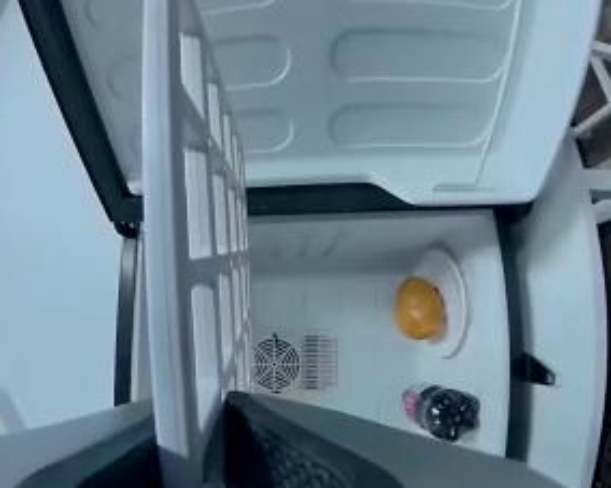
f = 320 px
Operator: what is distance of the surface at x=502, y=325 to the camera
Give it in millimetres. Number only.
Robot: 349
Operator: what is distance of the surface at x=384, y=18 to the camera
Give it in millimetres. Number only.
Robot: 207
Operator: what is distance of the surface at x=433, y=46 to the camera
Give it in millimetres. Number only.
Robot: 224
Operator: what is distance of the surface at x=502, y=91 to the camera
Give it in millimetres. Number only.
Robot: 251
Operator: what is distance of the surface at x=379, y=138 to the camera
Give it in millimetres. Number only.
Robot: 279
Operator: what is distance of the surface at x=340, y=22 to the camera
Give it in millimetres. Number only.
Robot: 207
